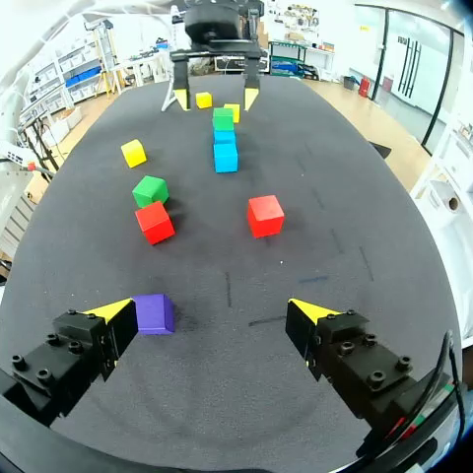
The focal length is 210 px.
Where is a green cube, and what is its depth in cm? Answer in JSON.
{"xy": [150, 191], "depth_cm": 22.8}
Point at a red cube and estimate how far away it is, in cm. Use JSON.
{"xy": [266, 217], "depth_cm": 19.9}
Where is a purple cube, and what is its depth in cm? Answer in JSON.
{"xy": [155, 307], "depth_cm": 15.1}
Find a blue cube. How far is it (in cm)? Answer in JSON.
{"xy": [225, 153], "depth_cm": 26.5}
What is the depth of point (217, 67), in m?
2.86
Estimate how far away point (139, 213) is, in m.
0.21
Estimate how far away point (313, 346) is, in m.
0.07
